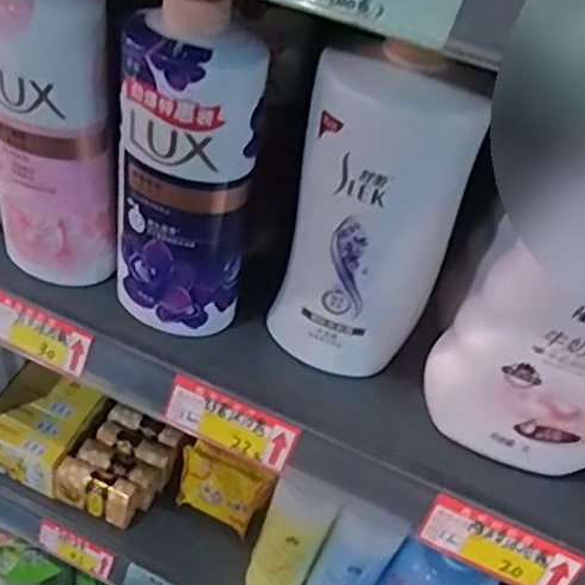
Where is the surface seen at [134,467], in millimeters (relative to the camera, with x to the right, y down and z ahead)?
(-174, 192, 751)

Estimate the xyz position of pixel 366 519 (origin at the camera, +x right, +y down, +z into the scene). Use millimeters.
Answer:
(61, 193, 597)

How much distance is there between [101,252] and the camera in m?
0.521

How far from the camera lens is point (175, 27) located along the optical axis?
39.3 centimetres

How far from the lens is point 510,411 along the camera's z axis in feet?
1.466

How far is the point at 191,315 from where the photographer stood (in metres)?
0.499

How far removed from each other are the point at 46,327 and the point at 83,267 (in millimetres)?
53

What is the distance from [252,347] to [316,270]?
99mm

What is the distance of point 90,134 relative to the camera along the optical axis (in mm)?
466

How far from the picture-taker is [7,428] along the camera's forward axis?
749 millimetres

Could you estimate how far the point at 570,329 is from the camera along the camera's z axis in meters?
0.400

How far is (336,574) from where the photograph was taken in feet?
2.106

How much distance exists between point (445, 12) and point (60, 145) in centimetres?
26.8

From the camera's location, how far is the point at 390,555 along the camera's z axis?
61.6 cm

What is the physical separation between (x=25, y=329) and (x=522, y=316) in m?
0.341

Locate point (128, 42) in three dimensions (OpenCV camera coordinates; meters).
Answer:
(-0.091, -0.132, 0.402)
